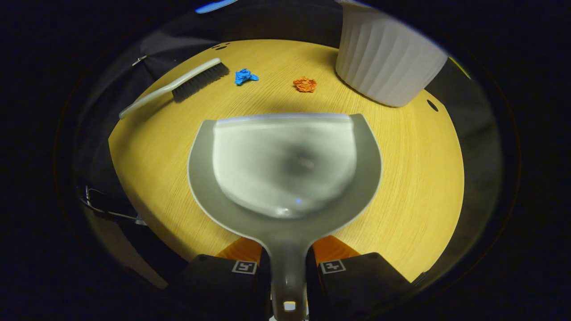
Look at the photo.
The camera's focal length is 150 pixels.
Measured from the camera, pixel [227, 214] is 4.9 in away.
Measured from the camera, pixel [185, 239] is 5.5 in away.
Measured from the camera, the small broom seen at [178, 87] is 7.5 in away.
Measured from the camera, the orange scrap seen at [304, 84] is 8.0 in away.
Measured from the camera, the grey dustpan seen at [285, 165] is 6.4 in away.
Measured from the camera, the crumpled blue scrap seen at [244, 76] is 8.4 in away.
